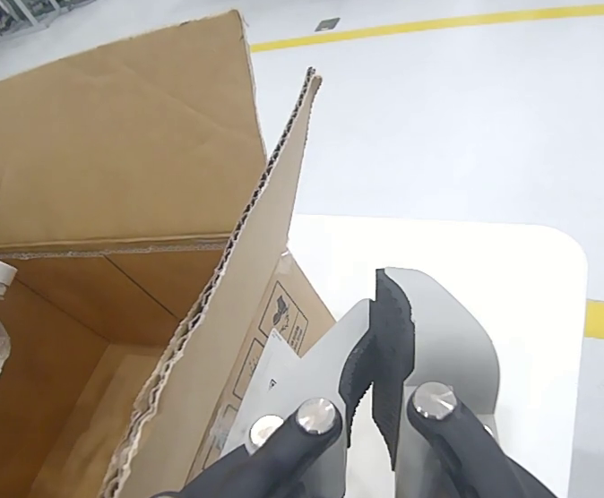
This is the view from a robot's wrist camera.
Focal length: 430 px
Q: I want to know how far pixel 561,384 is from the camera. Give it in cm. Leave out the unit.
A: 28.7
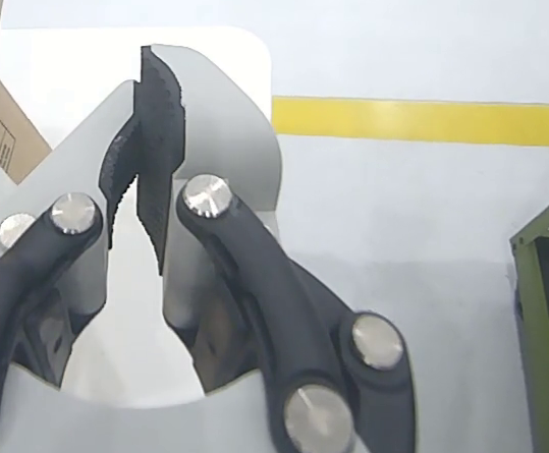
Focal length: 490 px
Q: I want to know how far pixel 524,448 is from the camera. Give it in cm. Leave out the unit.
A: 93.9
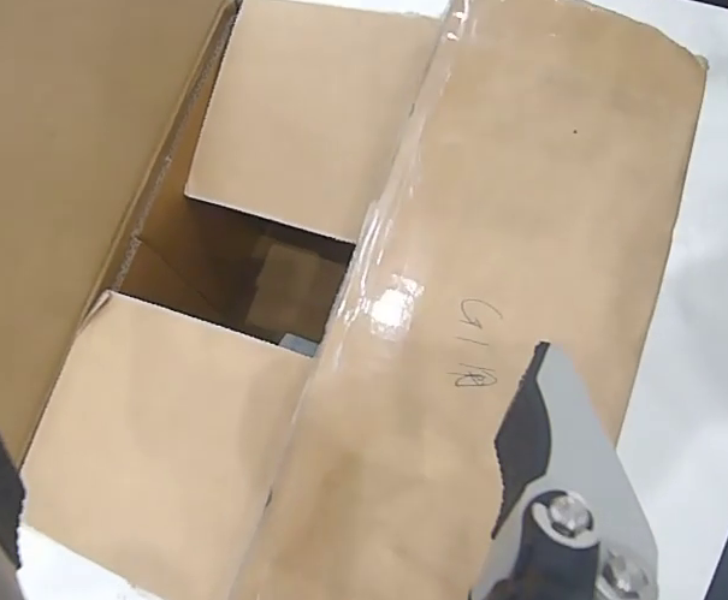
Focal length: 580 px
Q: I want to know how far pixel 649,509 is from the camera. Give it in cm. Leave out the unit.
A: 37.5
